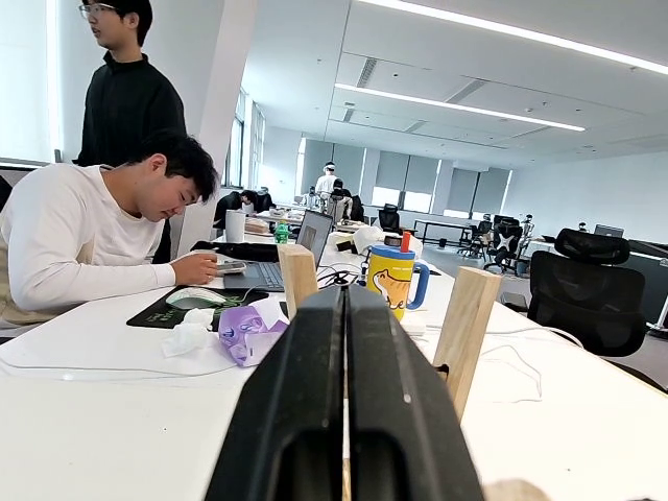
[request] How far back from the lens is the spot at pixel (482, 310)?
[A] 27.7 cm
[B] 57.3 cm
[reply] [A]
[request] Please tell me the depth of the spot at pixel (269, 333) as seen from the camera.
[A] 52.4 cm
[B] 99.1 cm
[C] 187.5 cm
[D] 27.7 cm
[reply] [A]
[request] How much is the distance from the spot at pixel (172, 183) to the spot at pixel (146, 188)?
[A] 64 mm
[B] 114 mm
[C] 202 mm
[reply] [A]
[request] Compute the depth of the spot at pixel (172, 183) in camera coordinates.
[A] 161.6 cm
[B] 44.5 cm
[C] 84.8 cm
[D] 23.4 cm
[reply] [C]
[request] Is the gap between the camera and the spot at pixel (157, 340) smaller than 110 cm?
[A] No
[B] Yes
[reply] [B]
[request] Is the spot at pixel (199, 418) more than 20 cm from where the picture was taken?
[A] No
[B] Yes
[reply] [B]
